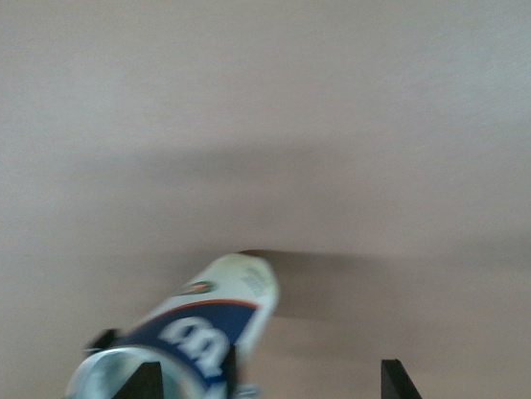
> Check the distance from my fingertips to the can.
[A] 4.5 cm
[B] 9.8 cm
B
